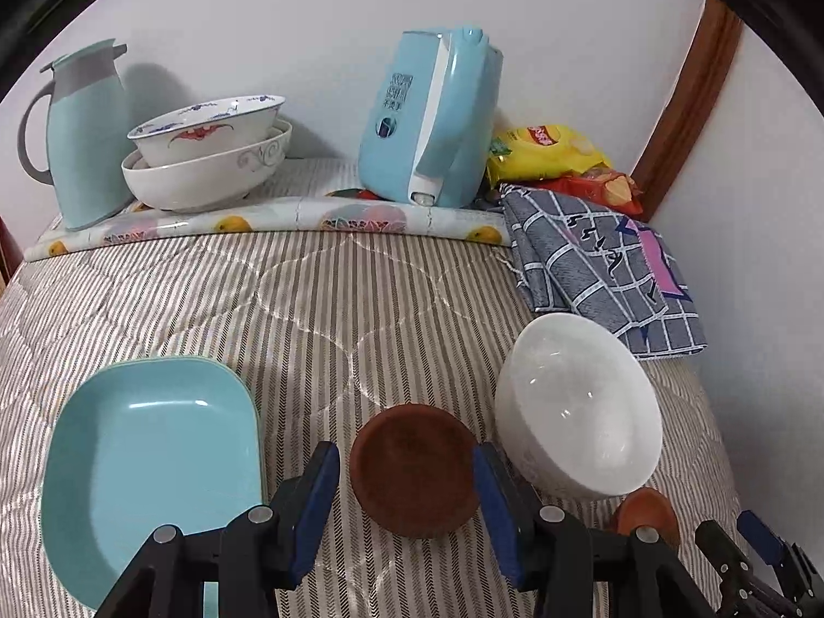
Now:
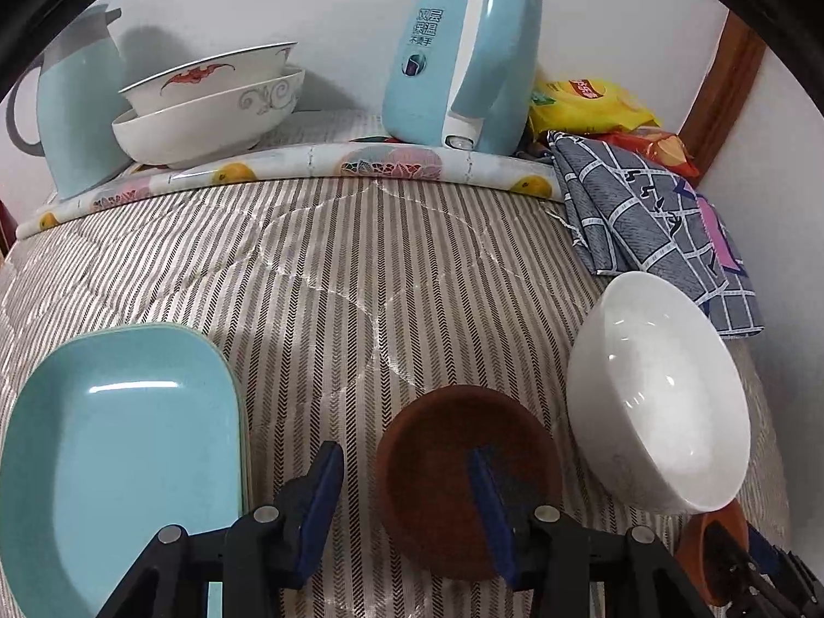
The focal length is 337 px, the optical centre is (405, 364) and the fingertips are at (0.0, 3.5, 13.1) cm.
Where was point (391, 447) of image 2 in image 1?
[362, 446]
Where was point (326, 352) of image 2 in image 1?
[313, 380]
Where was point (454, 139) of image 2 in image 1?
[418, 195]
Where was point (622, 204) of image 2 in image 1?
[557, 250]
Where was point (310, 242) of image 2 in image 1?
[298, 290]
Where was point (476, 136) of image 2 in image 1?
[437, 192]
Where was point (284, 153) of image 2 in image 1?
[275, 209]
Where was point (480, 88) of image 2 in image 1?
[441, 150]
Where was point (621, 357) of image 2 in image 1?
[539, 382]
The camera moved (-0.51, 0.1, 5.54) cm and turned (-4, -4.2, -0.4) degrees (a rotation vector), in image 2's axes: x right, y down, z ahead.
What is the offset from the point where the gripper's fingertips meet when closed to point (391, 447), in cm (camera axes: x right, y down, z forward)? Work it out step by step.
In image 1: (362, 446)
Lens distortion: small
With the camera's turn undone = (362, 446) rotated by (4, 4.2, 0.4) degrees = (387, 421)
Disparity in y = 421 - 447 = -26 px
Pixels from centre = 421 - 364 = 57 px
Depth = (focal length × move down - pixels from centre × move ahead) / disparity = (337 × 0.1 - 57 × 5.54) / (-26) = (33.7 - 315.78) / (-26) = -282.08 / (-26) = 10.8 cm
Right of the camera = (x - centre x) × depth / focal length = (391 - 405) × 10.8 / 337 = -0.4 cm
Down from the camera = (y - centre y) × depth / focal length = (447 - 364) × 10.8 / 337 = 2.7 cm
From the fingertips = (right, down, depth) - fingertips = (-0.4, 2.7, 10.8) - (0.0, 3.5, 13.1) = (-0.4, -0.8, -2.3) cm
Would closing now pinch that exact spot? maybe
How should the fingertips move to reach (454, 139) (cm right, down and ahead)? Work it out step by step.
In image 1: (418, 195)
Lens distortion: too large to triangulate
Depth ≈ 23.5 cm
Right of the camera ≈ 4.1 cm
Down from the camera ≈ -18.9 cm
From the fingertips = (right, down, depth) - fingertips = (4.1, -18.9, 23.5) - (0.0, 3.5, 13.1) = (4.1, -22.4, 10.4) cm
Would closing now pinch that exact spot? no
